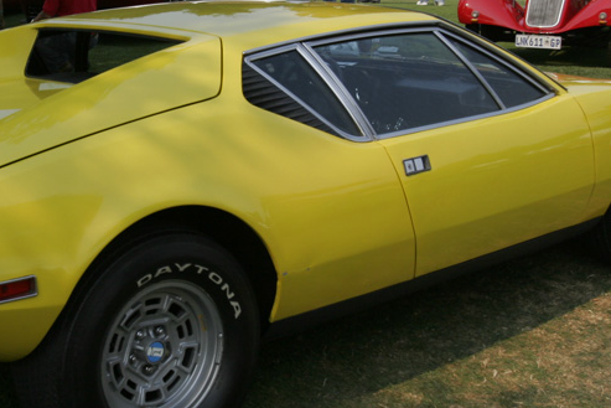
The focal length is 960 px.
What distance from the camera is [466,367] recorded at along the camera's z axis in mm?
3801

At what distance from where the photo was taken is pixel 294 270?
3.14 meters

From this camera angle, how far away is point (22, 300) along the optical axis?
8.33 ft

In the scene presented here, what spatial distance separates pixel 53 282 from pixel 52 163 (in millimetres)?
347

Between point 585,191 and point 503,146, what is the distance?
23.4 inches

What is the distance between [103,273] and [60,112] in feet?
1.82

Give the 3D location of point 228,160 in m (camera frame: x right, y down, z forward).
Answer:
(-0.24, -0.14, 2.99)

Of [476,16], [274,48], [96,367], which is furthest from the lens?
[476,16]

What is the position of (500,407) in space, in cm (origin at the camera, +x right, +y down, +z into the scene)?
(68, 71, 352)

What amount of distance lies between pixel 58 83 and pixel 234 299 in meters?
1.32

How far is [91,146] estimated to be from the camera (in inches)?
109

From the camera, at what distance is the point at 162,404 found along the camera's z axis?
9.90 feet

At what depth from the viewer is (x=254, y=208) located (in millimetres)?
2994

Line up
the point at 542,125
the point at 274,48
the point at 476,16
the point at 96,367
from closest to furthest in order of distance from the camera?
the point at 96,367 → the point at 274,48 → the point at 542,125 → the point at 476,16

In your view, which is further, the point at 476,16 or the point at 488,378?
the point at 476,16

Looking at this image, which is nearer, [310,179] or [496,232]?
[310,179]

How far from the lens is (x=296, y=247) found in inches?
123

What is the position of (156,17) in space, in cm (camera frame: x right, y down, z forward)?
(-60, -75, 381)

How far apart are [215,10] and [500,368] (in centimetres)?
180

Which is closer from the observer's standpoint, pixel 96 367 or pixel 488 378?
pixel 96 367

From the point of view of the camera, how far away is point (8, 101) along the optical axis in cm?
355

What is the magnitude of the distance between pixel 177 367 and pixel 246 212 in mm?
536

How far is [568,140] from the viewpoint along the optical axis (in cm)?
410
